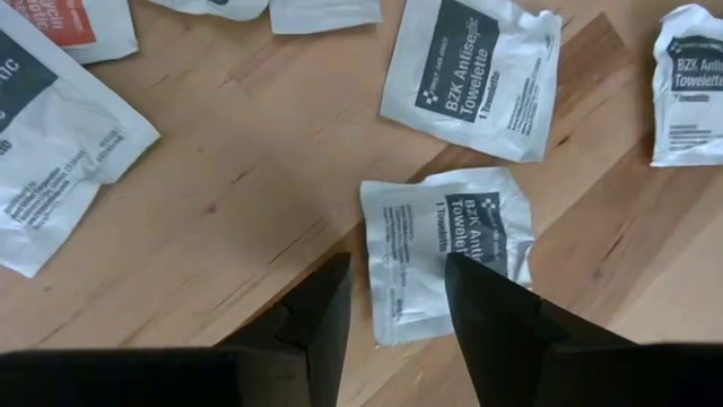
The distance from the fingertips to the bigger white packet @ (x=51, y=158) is 3.9 inches.
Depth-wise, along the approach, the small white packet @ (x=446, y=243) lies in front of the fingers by 0.3 inches.
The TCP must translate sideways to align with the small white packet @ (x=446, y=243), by 0.6 inches to the right.
